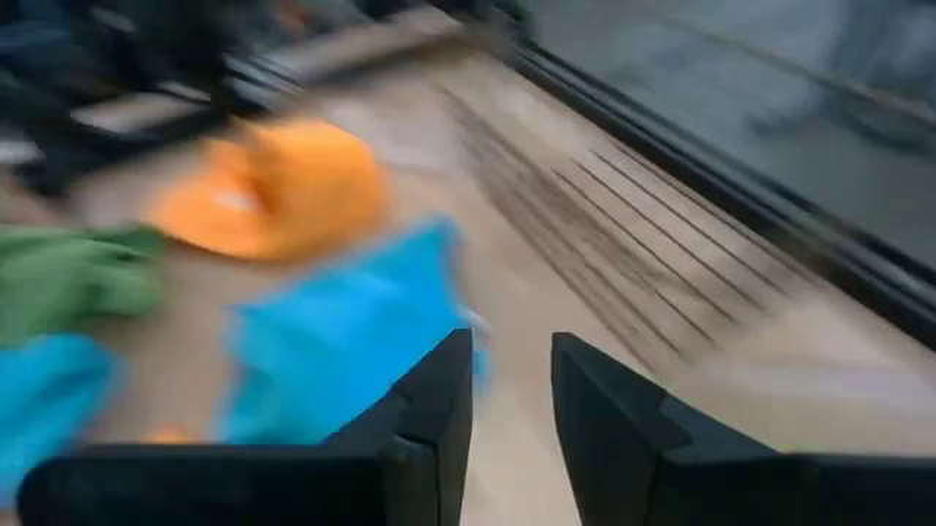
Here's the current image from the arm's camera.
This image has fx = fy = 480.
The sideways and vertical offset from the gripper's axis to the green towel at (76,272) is 12.4 in to the left and 3.0 in down.
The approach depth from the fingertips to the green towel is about 9.4 in.
